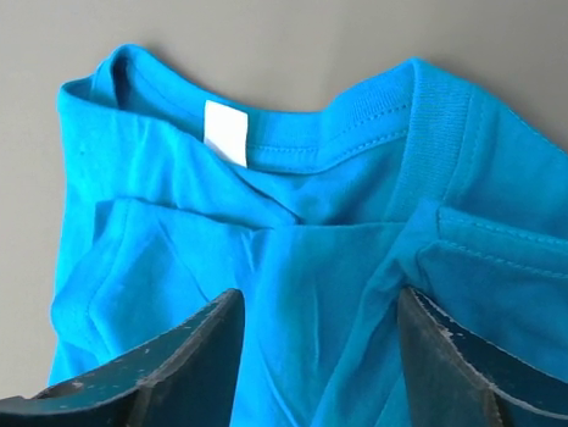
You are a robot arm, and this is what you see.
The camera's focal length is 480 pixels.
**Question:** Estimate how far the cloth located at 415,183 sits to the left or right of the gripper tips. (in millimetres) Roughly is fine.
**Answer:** right: 29

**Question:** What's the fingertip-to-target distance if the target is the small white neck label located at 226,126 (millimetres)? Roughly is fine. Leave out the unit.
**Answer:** 78

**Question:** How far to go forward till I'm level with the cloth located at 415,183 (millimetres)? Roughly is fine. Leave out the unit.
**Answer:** 24

